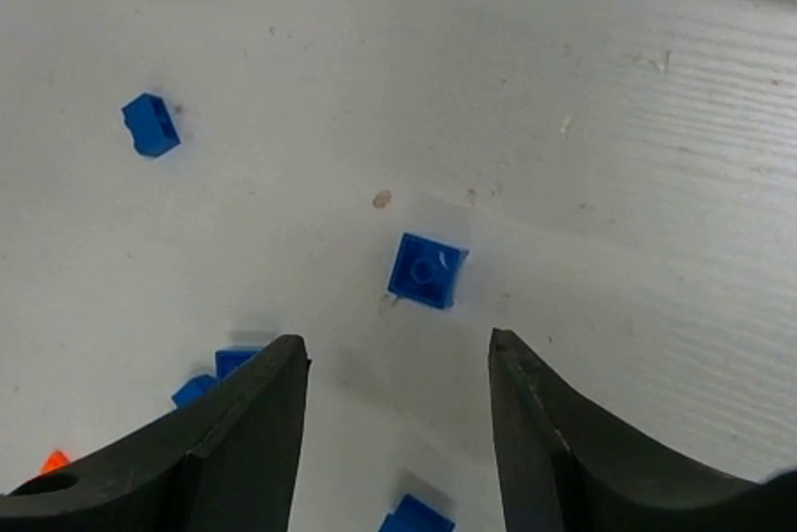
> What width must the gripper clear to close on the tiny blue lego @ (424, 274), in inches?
0.6 inches
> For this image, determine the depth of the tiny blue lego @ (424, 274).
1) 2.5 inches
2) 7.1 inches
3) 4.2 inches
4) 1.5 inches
2)
